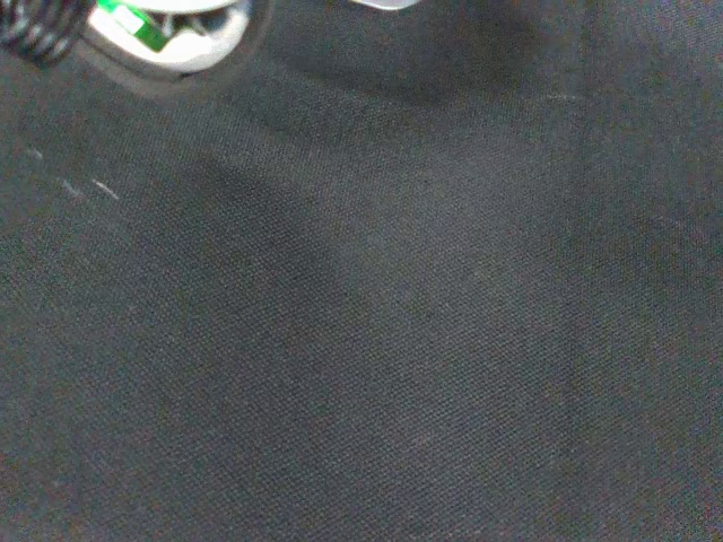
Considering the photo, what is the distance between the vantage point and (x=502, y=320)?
14.7 centimetres

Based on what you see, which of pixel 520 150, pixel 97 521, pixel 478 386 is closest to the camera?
pixel 97 521

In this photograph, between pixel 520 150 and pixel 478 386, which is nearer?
pixel 478 386

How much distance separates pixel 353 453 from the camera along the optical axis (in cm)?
13.2

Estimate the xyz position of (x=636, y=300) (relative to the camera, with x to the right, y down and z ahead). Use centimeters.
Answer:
(6.0, 0.6, 15.4)

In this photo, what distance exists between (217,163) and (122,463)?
0.063m

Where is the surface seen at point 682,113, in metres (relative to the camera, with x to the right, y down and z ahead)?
(0.080, -0.040, 0.175)

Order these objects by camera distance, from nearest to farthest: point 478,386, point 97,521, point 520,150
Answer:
point 97,521, point 478,386, point 520,150

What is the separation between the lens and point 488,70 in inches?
6.65

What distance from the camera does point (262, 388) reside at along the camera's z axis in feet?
0.435

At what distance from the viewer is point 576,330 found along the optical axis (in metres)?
0.149

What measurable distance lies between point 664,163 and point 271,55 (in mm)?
97

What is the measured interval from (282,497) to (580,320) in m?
0.073

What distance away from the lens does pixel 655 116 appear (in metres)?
0.173

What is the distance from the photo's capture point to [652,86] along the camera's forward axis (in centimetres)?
17.6

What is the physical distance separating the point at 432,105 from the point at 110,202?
7.5 cm

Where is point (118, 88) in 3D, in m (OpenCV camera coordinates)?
(-0.053, -0.040, 0.150)

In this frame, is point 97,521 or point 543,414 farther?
point 543,414

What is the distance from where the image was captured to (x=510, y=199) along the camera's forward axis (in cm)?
15.7

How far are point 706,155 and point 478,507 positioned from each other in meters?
0.104

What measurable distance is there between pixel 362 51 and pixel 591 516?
4.47 inches

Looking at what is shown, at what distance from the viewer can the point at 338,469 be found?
0.427 ft
